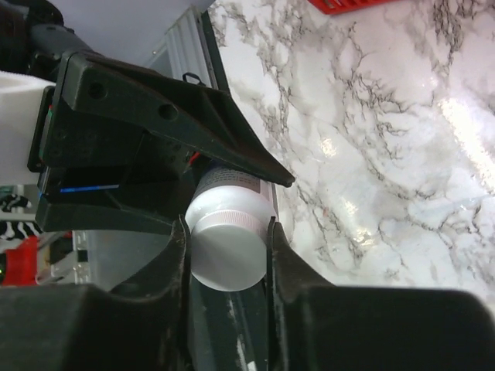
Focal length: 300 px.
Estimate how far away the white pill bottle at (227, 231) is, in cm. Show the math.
Actual span ≈ 6.2 cm
Opposite edges: (216, 289), (240, 171)
Span in the image = sqrt((240 - 216)^2 + (289 - 171)^2) = 120 px
Depth = focal length * actual span / span in the image = 300 * 6.2 / 120 = 15.5 cm
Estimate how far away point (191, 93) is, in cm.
18.2
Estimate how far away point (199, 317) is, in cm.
50.5
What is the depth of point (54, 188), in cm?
16.8
